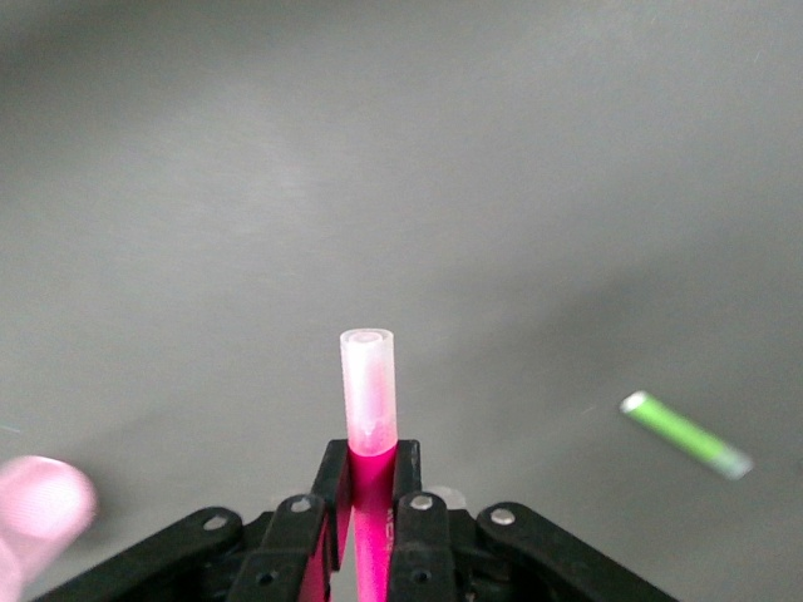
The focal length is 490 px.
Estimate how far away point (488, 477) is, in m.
0.45
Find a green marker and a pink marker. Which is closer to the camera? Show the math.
Green marker: pixel (720, 457), depth: about 43.4 cm
Pink marker: pixel (366, 348), depth: about 13.0 cm
Comparison: 13.0 < 43.4
Closer: pink marker
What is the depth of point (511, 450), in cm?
44.1
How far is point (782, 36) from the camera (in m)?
0.39
